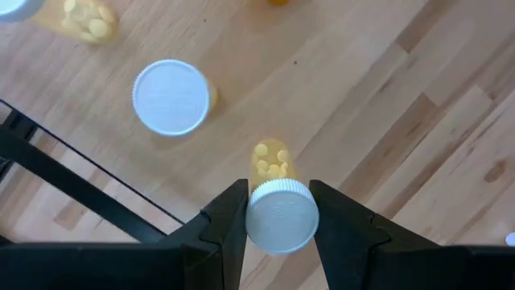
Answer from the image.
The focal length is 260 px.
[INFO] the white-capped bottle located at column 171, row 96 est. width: 1.0 inches
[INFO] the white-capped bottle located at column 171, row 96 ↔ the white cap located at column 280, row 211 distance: 2.1 inches
